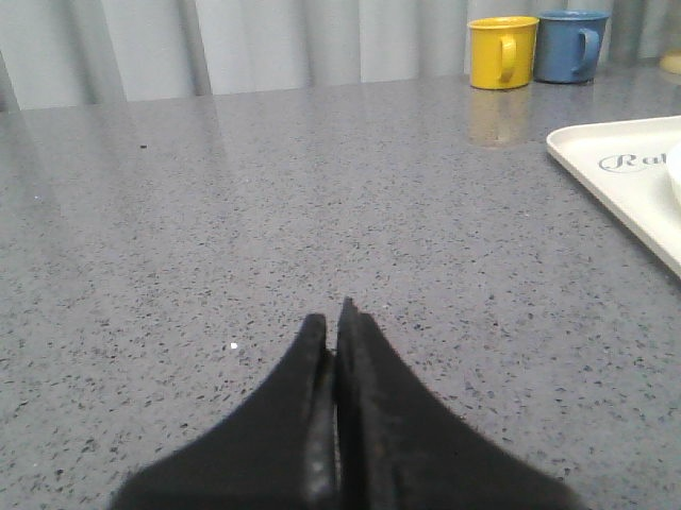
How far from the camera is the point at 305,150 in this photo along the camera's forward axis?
0.46 meters

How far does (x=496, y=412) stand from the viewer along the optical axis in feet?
0.60

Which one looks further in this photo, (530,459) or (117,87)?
(117,87)

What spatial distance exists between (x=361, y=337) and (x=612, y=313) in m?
0.17

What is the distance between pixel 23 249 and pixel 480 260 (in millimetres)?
281

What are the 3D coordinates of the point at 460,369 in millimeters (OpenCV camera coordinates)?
(46, 54, 204)

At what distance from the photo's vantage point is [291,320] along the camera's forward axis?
241mm

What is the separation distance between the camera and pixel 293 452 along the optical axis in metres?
0.06

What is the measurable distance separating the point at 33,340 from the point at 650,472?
25.4 centimetres

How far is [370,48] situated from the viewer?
0.67 m

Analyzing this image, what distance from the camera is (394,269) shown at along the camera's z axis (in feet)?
0.89

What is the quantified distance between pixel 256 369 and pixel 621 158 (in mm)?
304

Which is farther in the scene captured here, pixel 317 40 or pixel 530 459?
pixel 317 40

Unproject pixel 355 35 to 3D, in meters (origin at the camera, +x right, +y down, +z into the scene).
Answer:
(0.019, -0.253, 0.675)

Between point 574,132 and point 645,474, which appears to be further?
point 574,132

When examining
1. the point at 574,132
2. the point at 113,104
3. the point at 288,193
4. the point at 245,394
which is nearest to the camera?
the point at 245,394

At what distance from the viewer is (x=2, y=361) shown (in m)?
0.23

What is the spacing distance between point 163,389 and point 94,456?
0.111ft

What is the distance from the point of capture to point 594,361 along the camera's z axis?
20.1 cm

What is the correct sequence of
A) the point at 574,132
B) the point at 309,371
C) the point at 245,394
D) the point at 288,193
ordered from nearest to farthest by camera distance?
the point at 309,371 < the point at 245,394 < the point at 288,193 < the point at 574,132

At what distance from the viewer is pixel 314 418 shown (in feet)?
0.25

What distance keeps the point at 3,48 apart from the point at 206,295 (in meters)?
0.60

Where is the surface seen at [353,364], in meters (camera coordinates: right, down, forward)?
(0.002, 0.024, 0.095)
